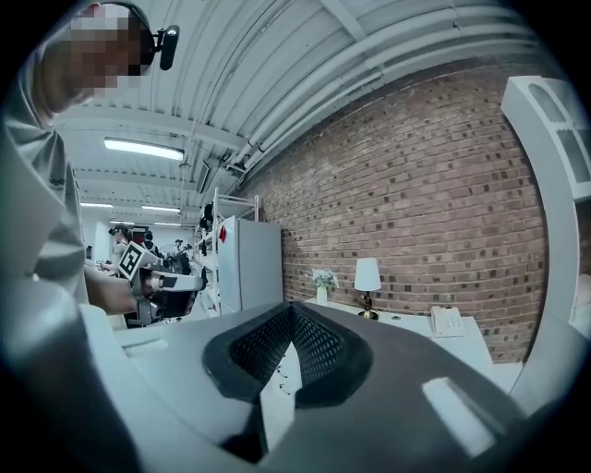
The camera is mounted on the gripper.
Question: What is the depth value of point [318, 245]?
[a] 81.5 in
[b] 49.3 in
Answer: b

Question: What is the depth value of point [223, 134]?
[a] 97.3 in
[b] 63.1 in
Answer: b

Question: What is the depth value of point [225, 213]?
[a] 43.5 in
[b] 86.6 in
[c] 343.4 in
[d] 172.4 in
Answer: b

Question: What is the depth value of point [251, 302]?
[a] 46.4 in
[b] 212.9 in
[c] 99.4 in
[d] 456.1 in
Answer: a

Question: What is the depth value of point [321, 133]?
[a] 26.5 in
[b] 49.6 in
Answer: b

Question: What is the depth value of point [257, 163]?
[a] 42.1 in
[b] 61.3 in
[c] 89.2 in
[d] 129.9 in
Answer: c

